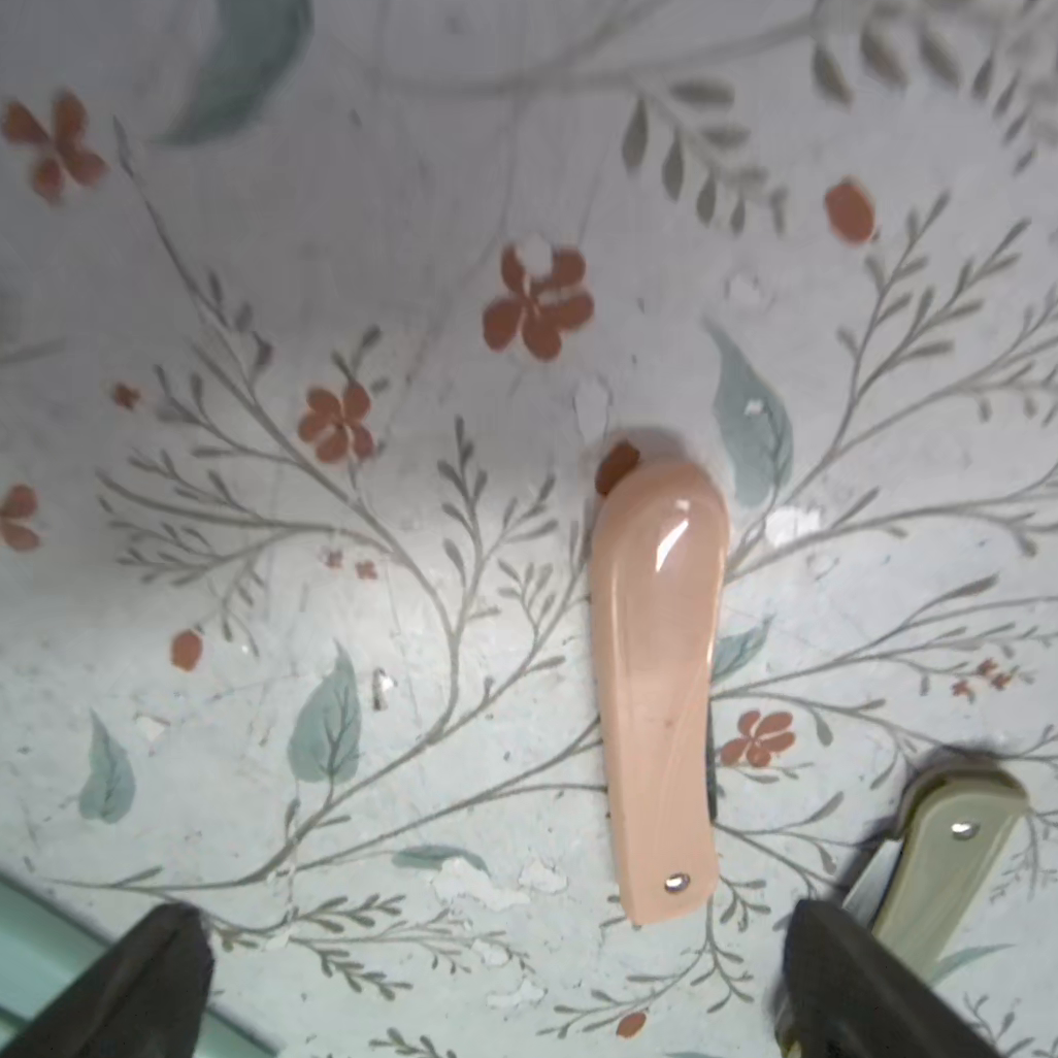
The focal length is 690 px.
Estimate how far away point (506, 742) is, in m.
0.14
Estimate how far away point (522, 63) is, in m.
0.09
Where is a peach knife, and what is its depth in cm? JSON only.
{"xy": [660, 525], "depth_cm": 11.9}
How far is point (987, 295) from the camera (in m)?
0.11
